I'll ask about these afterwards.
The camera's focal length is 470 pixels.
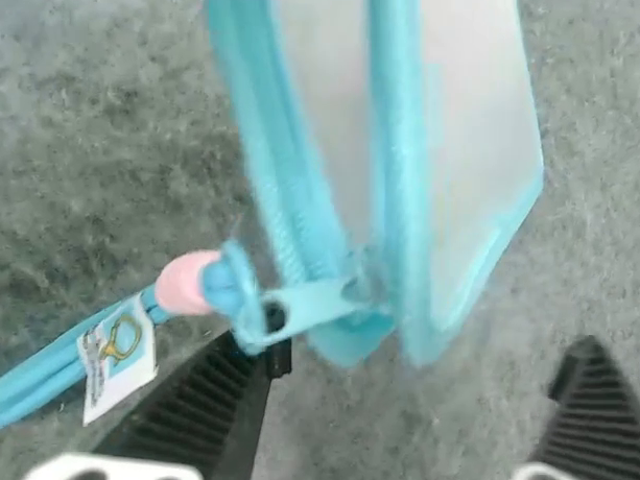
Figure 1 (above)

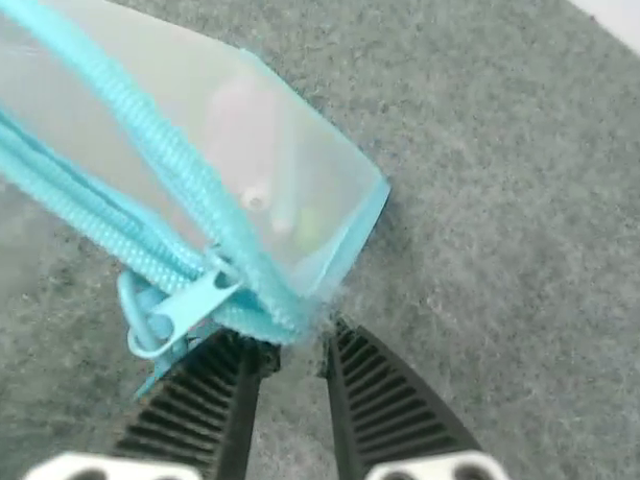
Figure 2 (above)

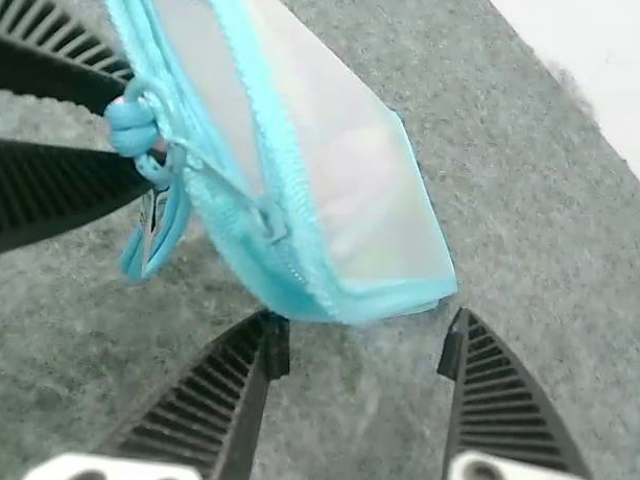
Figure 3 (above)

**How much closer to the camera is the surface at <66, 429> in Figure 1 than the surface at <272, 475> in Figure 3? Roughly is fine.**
50 mm

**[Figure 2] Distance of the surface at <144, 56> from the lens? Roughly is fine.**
289 mm

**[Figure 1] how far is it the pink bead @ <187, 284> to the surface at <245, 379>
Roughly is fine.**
23 mm

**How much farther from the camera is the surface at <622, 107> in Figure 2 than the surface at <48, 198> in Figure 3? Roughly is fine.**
255 mm

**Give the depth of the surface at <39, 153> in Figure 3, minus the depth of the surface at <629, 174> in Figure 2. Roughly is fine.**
-238 mm

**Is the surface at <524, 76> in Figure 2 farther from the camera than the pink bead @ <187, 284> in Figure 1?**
yes

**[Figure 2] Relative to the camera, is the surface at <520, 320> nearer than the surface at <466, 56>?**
yes

